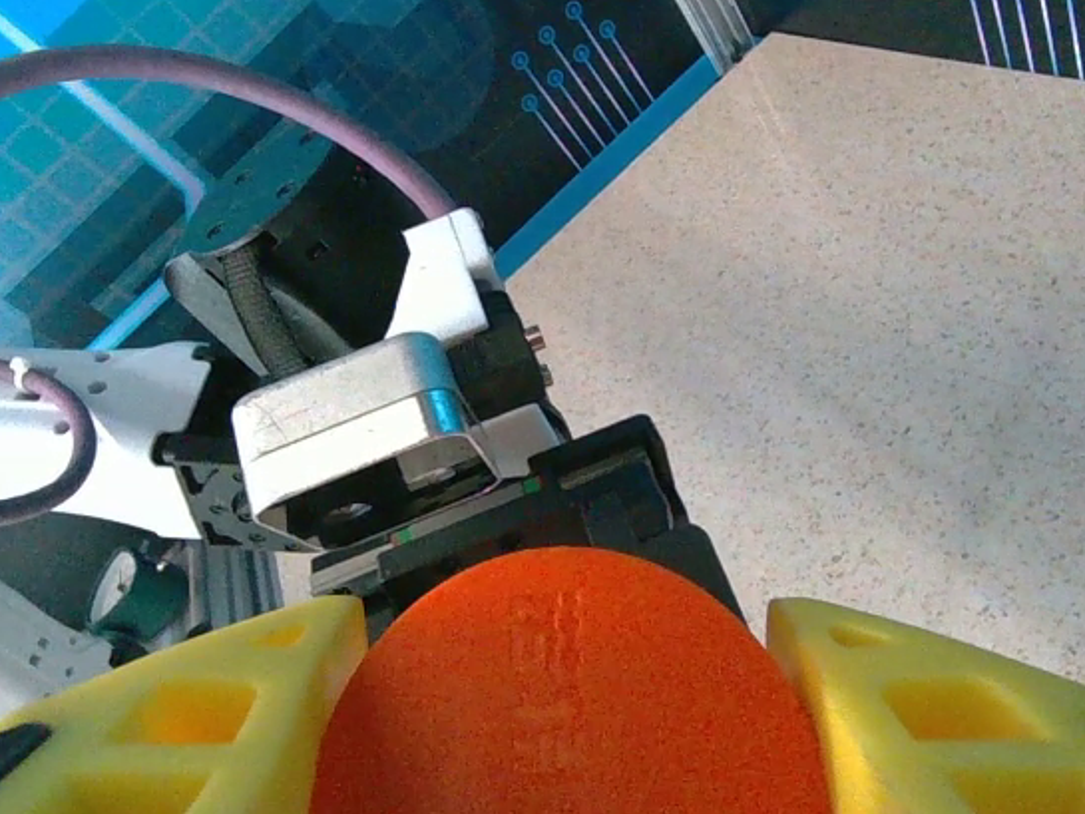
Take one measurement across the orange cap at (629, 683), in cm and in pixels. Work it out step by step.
Physical size: about 4.1 cm
Edges: (351, 683), (787, 683)
Size in the image = 787 - 351 = 436 px
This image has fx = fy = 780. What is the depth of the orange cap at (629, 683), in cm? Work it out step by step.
Depth = focal length * physical size / size in the image = 780 * 4.1 / 436 = 7.3 cm
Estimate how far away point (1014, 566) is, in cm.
36.3
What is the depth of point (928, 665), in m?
0.072
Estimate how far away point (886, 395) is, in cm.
45.8
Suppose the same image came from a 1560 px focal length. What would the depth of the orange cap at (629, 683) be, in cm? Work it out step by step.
Depth = focal length * physical size / size in the image = 1560 * 4.1 / 436 = 14.7 cm
